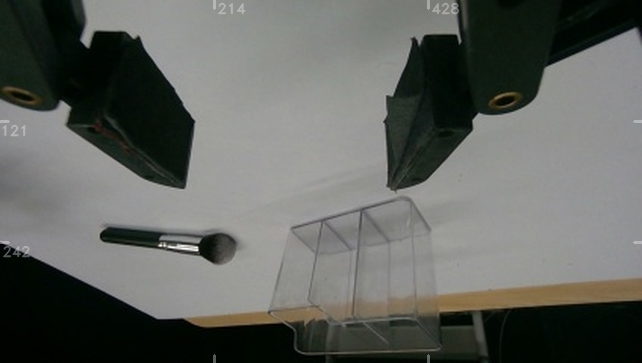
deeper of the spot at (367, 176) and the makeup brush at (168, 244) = The makeup brush at (168, 244).
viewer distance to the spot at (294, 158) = 0.259 m.
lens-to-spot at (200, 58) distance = 0.206 m.
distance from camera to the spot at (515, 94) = 0.065 m.
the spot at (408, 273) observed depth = 0.226 m.
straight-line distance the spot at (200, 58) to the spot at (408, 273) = 0.196 m.
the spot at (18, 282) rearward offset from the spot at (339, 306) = 0.406 m.
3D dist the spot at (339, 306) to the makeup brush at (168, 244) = 0.224 m.
